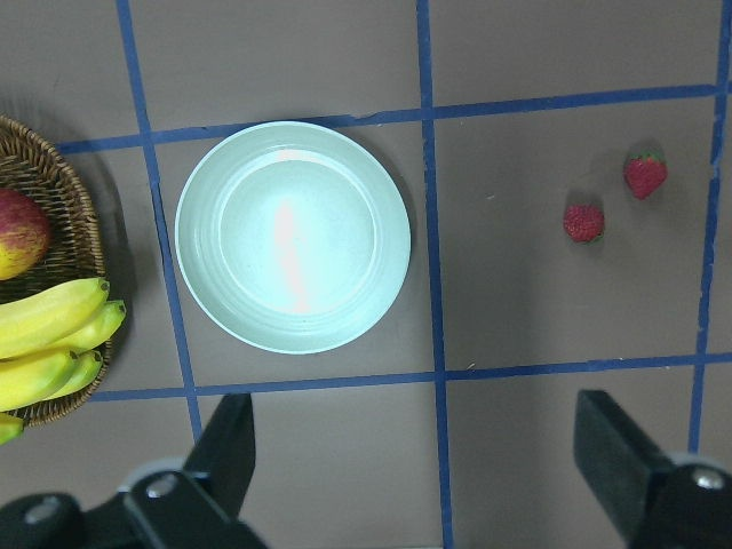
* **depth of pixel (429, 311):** 0.484 m
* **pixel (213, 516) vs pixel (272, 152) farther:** pixel (272, 152)
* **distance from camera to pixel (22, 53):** 0.438 m
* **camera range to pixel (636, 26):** 0.421 m
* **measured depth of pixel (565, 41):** 0.425 m
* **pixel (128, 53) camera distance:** 0.436 m
